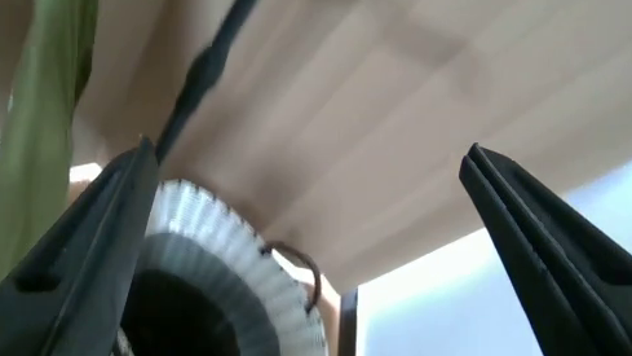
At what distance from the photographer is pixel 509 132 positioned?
2.766 feet

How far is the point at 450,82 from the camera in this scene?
79.1 centimetres

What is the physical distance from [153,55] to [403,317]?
0.893 metres

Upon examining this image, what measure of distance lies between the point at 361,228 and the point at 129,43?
73.2 cm

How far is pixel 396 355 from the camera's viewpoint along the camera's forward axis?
112.8 centimetres

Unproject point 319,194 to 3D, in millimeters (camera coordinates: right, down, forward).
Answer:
(8, 42, 1086)

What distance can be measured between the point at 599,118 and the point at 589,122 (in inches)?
0.56

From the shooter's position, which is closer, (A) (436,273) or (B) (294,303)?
(B) (294,303)

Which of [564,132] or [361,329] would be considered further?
[361,329]

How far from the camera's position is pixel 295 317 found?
31.56 inches

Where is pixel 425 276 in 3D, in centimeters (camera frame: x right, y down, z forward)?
(28.6, 25.8, 114.3)

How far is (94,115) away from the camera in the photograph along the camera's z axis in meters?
0.965

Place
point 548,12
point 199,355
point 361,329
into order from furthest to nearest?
point 361,329 → point 199,355 → point 548,12

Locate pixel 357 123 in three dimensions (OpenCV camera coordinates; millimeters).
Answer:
(84, -113, 891)

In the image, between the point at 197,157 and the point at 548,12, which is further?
the point at 197,157

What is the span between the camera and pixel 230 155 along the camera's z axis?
1007 millimetres

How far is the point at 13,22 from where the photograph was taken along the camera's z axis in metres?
0.726

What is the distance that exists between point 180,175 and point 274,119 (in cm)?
33.2

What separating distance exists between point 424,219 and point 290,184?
0.349m

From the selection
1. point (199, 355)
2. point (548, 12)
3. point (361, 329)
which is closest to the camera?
point (548, 12)

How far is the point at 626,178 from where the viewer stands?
2.734 ft

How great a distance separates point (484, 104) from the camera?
80.6 cm

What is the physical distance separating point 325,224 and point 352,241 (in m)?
0.104
